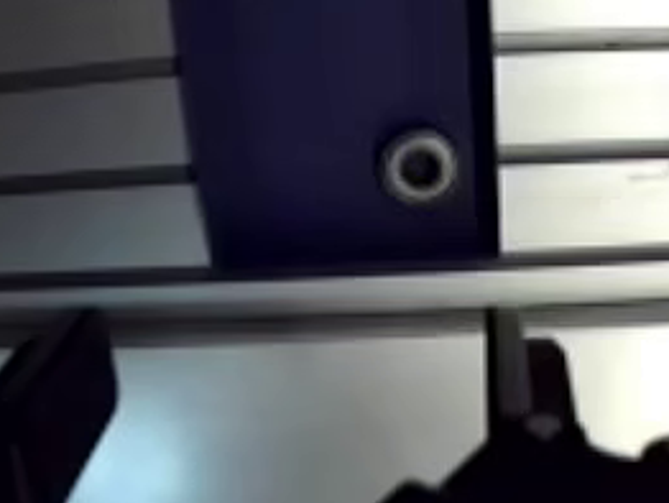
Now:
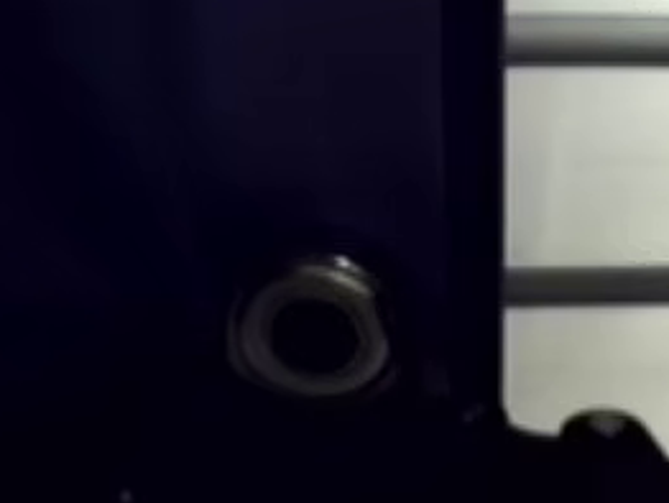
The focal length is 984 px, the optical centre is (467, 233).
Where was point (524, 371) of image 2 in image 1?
[511, 200]
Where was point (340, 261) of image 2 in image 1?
[430, 139]
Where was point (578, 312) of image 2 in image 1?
[535, 167]
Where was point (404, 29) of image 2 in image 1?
[456, 38]
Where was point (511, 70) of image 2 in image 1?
[499, 56]
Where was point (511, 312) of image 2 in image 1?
[504, 168]
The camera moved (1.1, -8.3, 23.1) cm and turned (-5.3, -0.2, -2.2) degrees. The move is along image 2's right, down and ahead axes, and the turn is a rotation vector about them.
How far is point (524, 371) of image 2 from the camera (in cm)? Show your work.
In image 1: (511, 200)
Lens distortion: small
Corrected for the turn = (511, 200) rotated by (5.3, 0.2, 2.2) degrees = (518, 110)
Disparity in y = 110 - 371 = -261 px
Pixels from centre = 110 - 233 = -123 px
Depth = (focal length * move down - pixels from centre * move ahead) / disparity = (984 * (-8.3) - (-123) * 23.1) / (-261) = (-8167.2 - (-2841.3)) / (-261) = -5325.9 / (-261) = 20.4 cm
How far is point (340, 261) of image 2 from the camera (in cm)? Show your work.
In image 1: (430, 139)
Lens distortion: small
Corrected for the turn = (430, 139) rotated by (5.3, 0.2, 2.2) degrees = (438, 45)
Disparity in y = 45 - 261 = -216 px
Pixels from centre = 45 - 233 = -188 px
Depth = (focal length * move down - pixels from centre * move ahead) / disparity = (984 * (-8.3) - (-188) * 23.1) / (-216) = (-8167.2 - (-4342.8)) / (-216) = -3824.4 / (-216) = 17.7 cm
